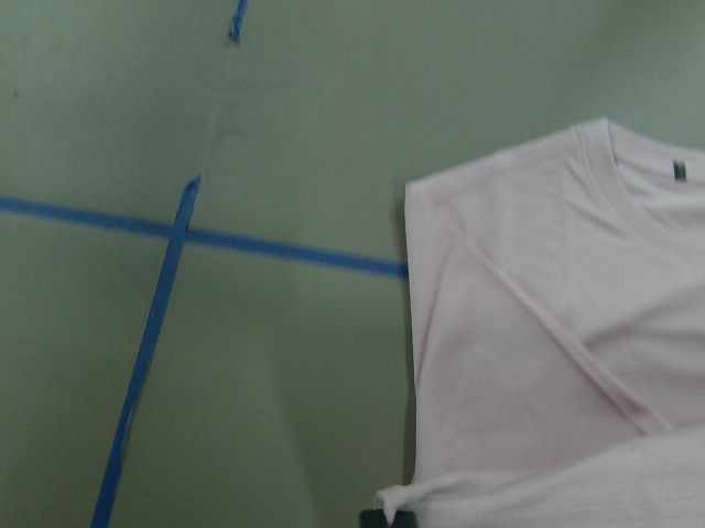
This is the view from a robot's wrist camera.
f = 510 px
the spot at pixel 32,83 distance to camera - 36.5 centimeters
distance from camera to the spot at pixel 570,108 - 36.1 centimeters
range the spot at pixel 205,312 to the spot at pixel 596,204 - 26.4 centimeters
